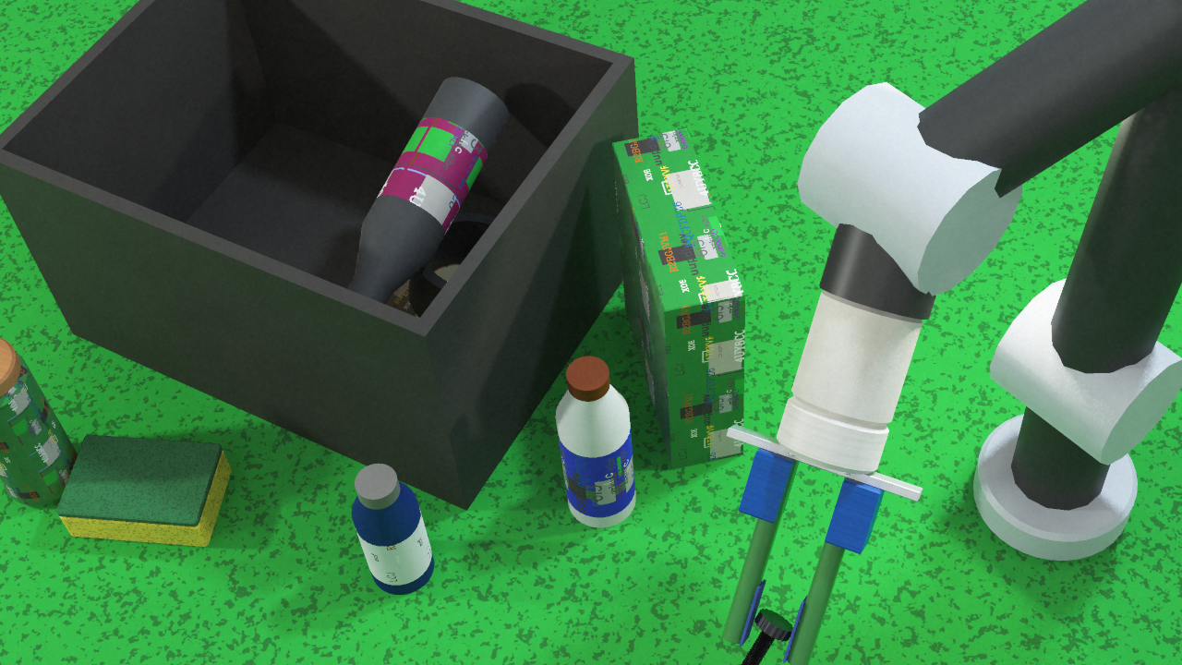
Which is closer: the bottle at [391, 531], the bolt at [769, 633]?
Options: the bottle | the bolt
-> the bolt
camera to the surface at [1102, 509] distance pls
Options: 327 millimetres | 618 millimetres | 1166 millimetres | 2201 millimetres
-> 1166 millimetres
Depth to the box at [681, 296], please.
Options: 1105 millimetres | 2115 millimetres
-> 1105 millimetres
